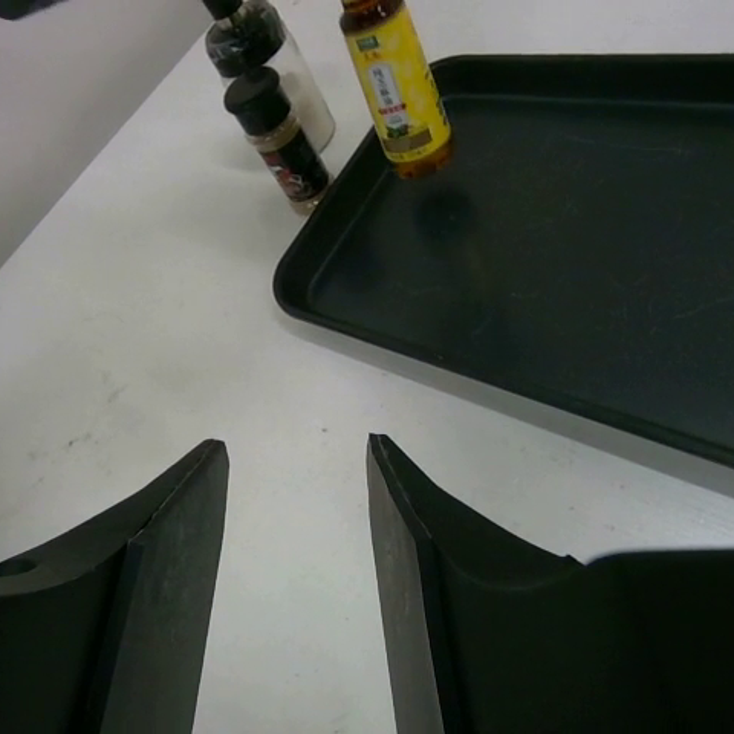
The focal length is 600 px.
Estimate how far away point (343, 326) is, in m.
0.37
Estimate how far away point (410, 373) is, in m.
0.35
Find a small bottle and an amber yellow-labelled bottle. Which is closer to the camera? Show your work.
Small bottle: at (257, 100), depth ~ 38.1 cm
Amber yellow-labelled bottle: at (396, 80), depth ~ 33.8 cm
Compare the depths: 33.8 < 38.1
Answer: amber yellow-labelled bottle
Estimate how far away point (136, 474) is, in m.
0.41
